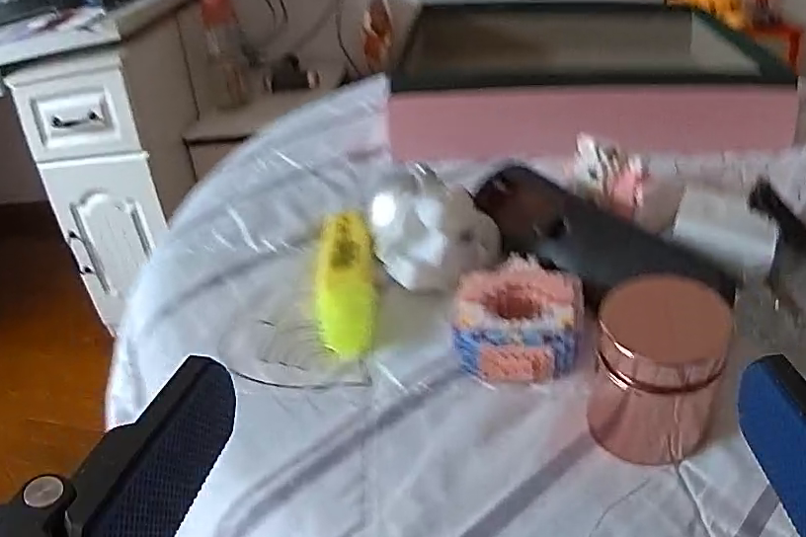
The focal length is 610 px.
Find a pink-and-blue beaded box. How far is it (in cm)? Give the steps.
Location: (519, 326)
Opposite edges: (450, 320), (583, 320)
Size in pixels = 583 - 450 = 133 px
Real size ≈ 5.0 cm
Distance from the camera = focal length × real size / size in pixels = 610 × 5.0 / 133 = 22.9 cm
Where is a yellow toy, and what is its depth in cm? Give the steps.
Location: (346, 281)
Opposite edges: (311, 285), (379, 285)
Size in pixels = 379 - 311 = 68 px
Real size ≈ 3.1 cm
Distance from the camera = focal length × real size / size in pixels = 610 × 3.1 / 68 = 27.8 cm
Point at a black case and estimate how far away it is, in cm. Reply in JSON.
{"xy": [576, 237], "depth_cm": 27.3}
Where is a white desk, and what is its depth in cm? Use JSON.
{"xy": [33, 89], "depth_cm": 92.0}
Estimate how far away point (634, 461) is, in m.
0.188
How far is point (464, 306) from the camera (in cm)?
23.6
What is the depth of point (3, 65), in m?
0.900
